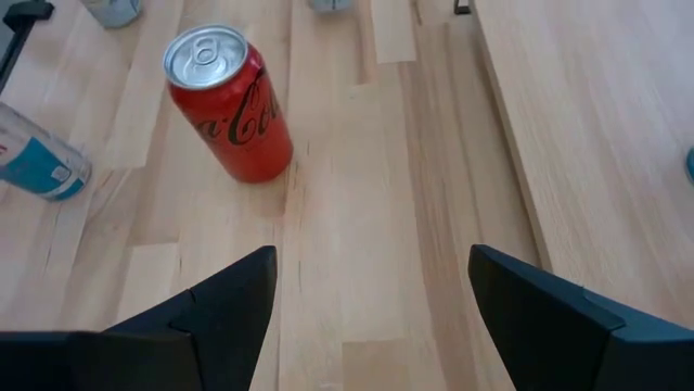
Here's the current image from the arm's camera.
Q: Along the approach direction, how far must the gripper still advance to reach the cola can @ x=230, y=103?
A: roughly 13.2 centimetres
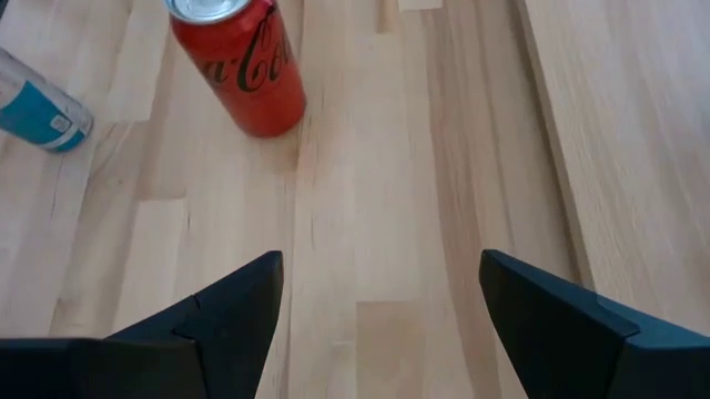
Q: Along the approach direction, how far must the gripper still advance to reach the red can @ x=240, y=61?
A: roughly 13.7 centimetres
